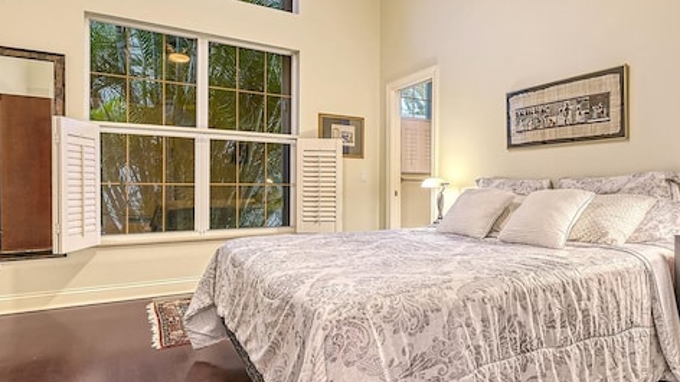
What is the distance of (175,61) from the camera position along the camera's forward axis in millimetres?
4428

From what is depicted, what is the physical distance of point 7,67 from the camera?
3657 mm

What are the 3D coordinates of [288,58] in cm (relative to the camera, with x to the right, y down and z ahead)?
(-58, -154, 499)

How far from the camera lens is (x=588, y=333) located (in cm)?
175

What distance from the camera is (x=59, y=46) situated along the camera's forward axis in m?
3.82

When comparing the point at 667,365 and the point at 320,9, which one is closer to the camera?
the point at 667,365

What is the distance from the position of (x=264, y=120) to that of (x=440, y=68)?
200 centimetres

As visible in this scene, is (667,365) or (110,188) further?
(110,188)

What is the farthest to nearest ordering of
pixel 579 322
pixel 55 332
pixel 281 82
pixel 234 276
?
pixel 281 82 → pixel 55 332 → pixel 234 276 → pixel 579 322

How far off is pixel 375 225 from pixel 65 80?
3.48 meters

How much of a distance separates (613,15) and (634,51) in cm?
31

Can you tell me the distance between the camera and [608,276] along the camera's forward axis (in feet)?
5.99

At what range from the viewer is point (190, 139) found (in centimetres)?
447

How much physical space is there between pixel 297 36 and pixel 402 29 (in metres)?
1.21

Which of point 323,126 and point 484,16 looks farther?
point 323,126

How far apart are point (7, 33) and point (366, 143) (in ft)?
11.5

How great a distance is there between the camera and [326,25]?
5.02 meters

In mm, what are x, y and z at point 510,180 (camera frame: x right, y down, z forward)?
(1359, -81, 3315)

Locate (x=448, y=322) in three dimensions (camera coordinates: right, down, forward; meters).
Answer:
(0.37, 0.44, 1.45)

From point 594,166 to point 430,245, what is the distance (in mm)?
1374

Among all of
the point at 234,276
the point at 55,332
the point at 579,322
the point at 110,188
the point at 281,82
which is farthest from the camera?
the point at 281,82

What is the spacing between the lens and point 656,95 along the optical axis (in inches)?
96.8

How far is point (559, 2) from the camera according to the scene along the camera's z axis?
3.03 m
